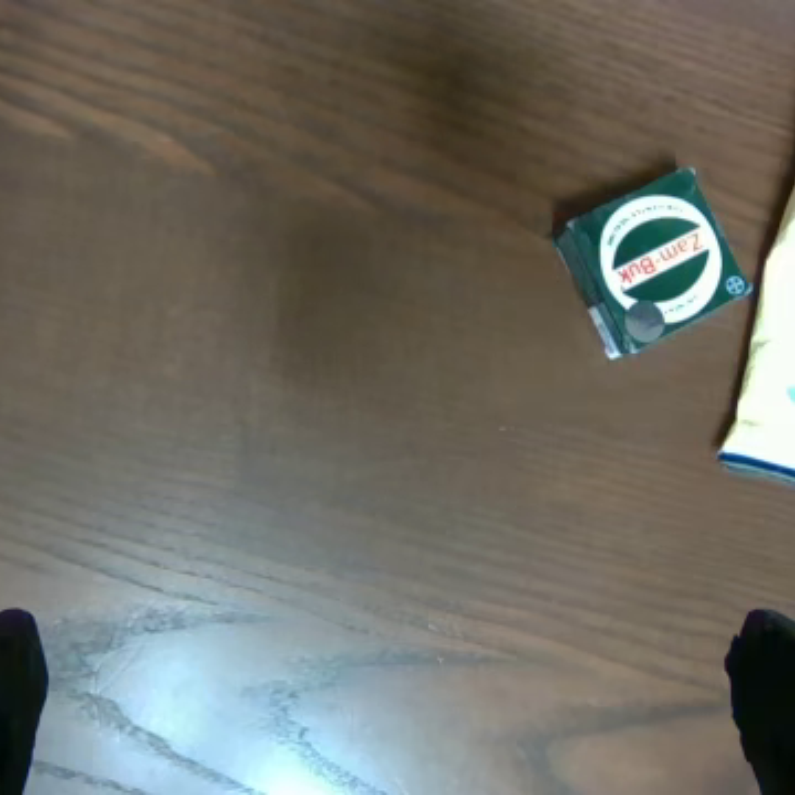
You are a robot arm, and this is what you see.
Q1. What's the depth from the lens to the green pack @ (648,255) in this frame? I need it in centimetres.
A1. 30.2 cm

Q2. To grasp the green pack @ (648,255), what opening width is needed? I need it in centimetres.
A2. 6.3 cm

